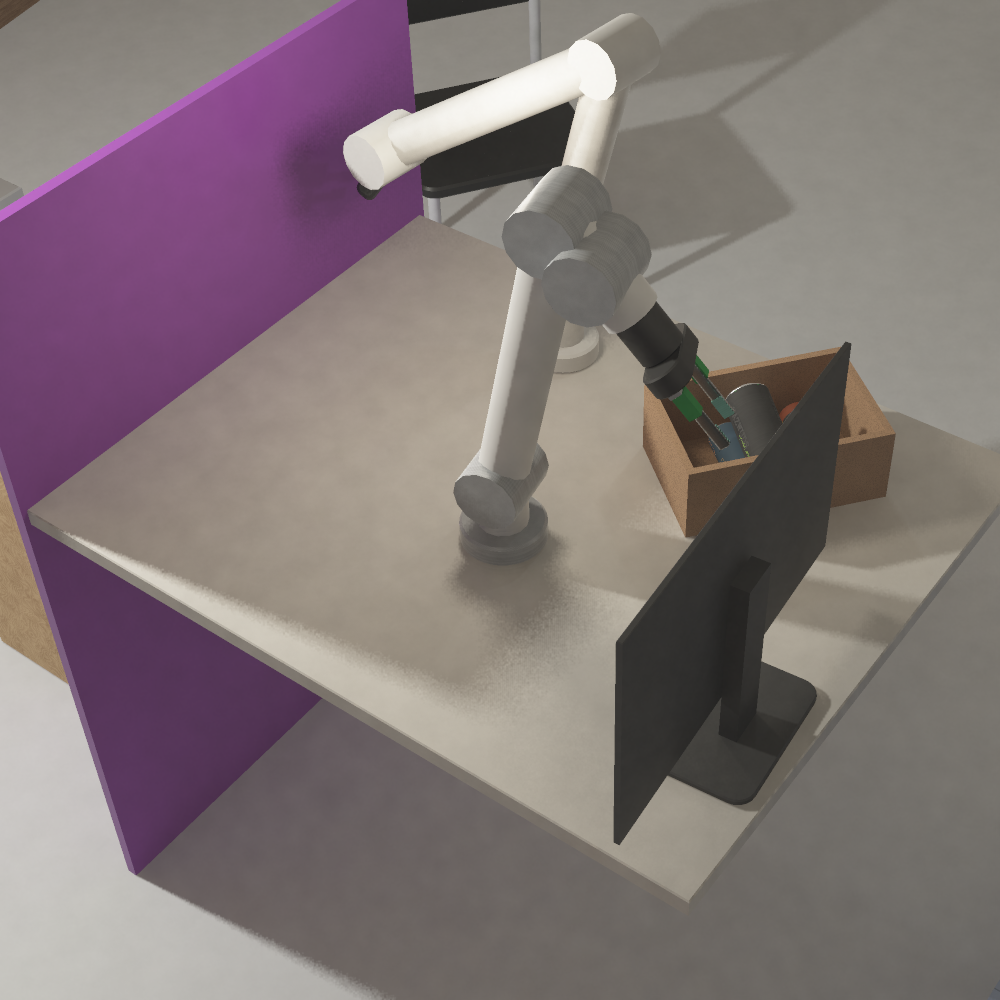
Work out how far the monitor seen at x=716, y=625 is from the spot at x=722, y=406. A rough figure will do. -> about 0.3m
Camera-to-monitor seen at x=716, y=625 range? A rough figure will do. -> about 2.0m
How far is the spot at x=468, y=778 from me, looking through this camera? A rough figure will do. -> about 2.2m
